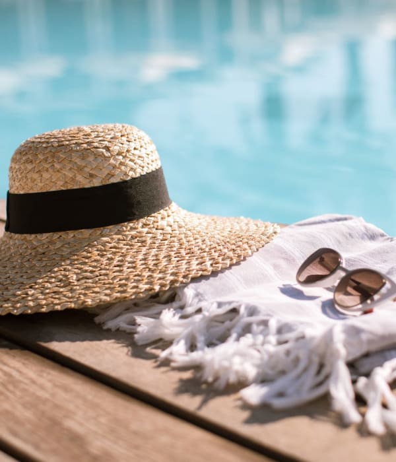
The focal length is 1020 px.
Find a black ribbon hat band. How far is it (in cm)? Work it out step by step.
Position in the image: (87, 206)
Opposite edges: (6, 220), (167, 194)
Size in the image = sqrt((167 - 6)^2 + (220 - 194)^2) = 163 px
Physical size: about 19.2 cm
Depth = focal length * physical size / size in the image = 1020 * 19.2 / 163 = 120.1 cm
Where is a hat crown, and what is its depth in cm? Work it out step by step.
Position in the image: (82, 158)
Opposite edges: (9, 169), (154, 146)
Size in the image = sqrt((154 - 9)^2 + (169 - 146)^2) = 147 px
Physical size: about 17.4 cm
Depth = focal length * physical size / size in the image = 1020 * 17.4 / 147 = 120.7 cm
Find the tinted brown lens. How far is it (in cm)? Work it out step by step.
Position in the image: (358, 288)
Opposite edges: (334, 299), (381, 276)
Size in the image = sqrt((381 - 334)^2 + (299 - 276)^2) = 52 px
Physical size: about 5.3 cm
Depth = focal length * physical size / size in the image = 1020 * 5.3 / 52 = 104.0 cm
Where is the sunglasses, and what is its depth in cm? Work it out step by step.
Position in the image: (347, 282)
Opposite edges: (302, 264), (395, 299)
Size in the image = sqrt((395 - 302)^2 + (299 - 264)^2) = 99 px
Physical size: about 10.1 cm
Depth = focal length * physical size / size in the image = 1020 * 10.1 / 99 = 104.1 cm
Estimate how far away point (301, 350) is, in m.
0.964
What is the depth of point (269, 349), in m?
0.975
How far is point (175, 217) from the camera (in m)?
1.262
